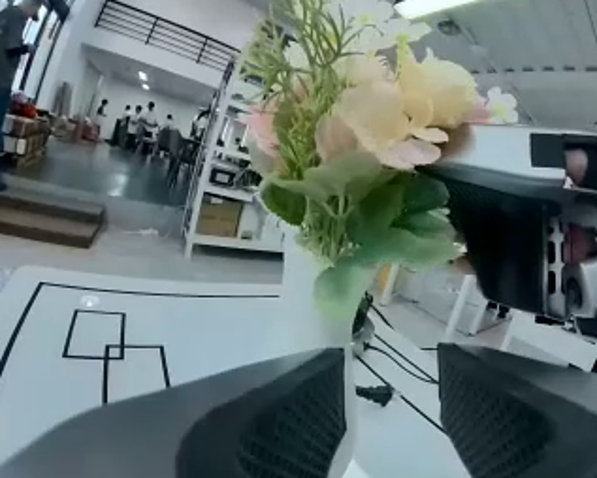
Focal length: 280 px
The spot at pixel (208,202) has a depth from the camera of 269 centimetres.
The spot at pixel (415,309) is farther from the camera than the spot at pixel (136,285) by 221 centimetres.
The estimated distance from the spot at pixel (208,202) to the slim white vase at (317,298) is 270 centimetres.
Measured in 3D, the distance from the spot at pixel (383,335) to the spot at pixel (415,309) is 248 centimetres.
